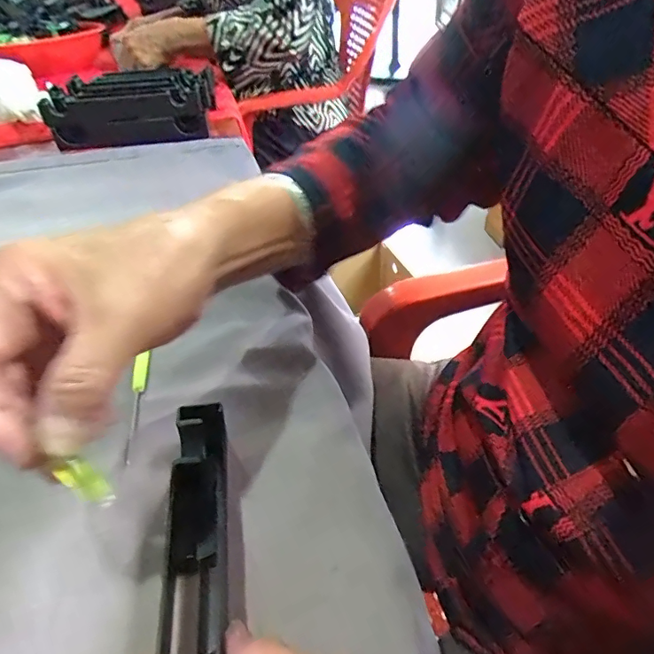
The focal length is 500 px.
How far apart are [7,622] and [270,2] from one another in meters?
0.86

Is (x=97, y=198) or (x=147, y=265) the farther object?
(x=97, y=198)

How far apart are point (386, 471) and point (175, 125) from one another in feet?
1.76

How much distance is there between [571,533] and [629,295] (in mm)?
109

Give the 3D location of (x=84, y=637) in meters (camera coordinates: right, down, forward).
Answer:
(-0.105, 0.135, 0.218)

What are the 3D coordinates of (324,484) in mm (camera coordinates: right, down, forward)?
(-1, 87, 276)

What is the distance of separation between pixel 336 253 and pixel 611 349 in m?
0.18

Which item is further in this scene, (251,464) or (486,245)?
(486,245)

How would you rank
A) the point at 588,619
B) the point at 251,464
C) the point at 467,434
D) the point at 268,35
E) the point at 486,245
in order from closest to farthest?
the point at 588,619, the point at 251,464, the point at 467,434, the point at 486,245, the point at 268,35

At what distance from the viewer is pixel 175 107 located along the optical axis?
662 millimetres

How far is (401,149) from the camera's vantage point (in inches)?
12.80

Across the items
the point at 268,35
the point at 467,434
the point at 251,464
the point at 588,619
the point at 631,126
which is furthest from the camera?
the point at 268,35

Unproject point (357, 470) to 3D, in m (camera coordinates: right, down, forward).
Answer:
(0.017, 0.082, 0.286)

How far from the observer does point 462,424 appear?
12.52 inches

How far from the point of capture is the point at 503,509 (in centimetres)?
26.3

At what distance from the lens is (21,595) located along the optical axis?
22.8 centimetres

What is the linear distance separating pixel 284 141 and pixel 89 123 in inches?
15.96

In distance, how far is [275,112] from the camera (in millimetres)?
915

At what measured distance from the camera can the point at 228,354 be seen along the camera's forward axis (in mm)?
347

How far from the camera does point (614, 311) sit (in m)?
0.19

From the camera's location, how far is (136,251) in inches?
8.16

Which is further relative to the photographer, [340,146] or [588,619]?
[340,146]

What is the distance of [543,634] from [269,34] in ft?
2.83
